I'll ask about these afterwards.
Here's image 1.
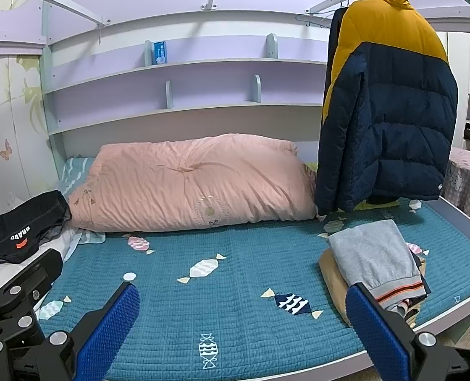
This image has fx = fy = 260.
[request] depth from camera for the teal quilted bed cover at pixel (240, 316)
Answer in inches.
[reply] 23.1 in
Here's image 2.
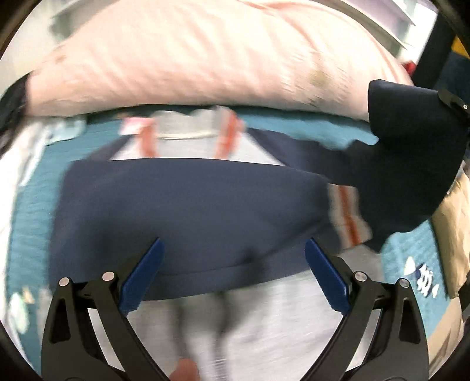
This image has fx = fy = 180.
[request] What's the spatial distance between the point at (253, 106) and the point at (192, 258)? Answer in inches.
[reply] 11.3 in
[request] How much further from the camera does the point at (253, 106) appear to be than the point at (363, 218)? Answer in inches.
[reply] 4.4 in
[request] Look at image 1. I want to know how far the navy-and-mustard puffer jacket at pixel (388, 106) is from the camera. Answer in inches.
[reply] 27.2 in
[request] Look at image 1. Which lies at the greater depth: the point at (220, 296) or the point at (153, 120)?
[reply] the point at (153, 120)
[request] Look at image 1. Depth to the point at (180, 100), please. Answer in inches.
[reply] 51.7 in
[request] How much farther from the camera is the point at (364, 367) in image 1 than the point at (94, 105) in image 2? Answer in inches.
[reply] 10.8 in
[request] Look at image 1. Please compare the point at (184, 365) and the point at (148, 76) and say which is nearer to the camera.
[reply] the point at (184, 365)
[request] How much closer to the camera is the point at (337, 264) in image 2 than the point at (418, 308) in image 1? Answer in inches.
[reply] 16.2 in
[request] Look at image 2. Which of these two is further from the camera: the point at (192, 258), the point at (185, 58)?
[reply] the point at (185, 58)
